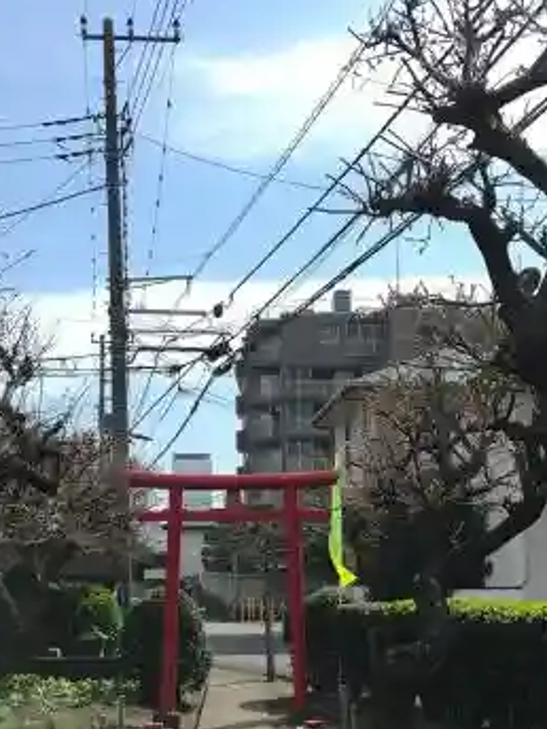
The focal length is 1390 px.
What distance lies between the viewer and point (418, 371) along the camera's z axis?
19.9 meters

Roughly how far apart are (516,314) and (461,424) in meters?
11.3

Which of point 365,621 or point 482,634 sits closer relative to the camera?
point 482,634

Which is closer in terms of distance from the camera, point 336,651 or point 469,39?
point 469,39

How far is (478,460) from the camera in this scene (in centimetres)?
1608

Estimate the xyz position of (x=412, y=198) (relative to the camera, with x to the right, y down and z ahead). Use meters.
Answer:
(0.73, -0.87, 7.36)

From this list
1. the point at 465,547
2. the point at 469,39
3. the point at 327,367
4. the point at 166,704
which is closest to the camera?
the point at 469,39

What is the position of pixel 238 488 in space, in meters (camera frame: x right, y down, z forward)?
(-0.57, 2.02, 22.44)

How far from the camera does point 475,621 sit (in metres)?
15.7

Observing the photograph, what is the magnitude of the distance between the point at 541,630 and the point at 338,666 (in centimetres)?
1104

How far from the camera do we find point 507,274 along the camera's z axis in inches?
263

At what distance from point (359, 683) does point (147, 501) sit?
19.2 metres

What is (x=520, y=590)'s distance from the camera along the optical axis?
1262 inches

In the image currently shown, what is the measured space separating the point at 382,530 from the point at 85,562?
18.9m

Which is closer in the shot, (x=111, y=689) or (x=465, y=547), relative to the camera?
(x=465, y=547)

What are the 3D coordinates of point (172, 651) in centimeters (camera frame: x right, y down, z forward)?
(-148, 422, 2013)

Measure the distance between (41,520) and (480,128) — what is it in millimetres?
15666

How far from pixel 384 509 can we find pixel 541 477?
600 centimetres

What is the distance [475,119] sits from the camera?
261 inches

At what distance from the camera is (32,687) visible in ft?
72.7

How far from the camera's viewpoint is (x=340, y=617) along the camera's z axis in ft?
77.4

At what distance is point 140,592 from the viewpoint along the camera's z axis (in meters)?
47.7

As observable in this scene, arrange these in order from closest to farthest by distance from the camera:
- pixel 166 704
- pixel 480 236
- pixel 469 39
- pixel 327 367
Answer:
pixel 480 236, pixel 469 39, pixel 166 704, pixel 327 367
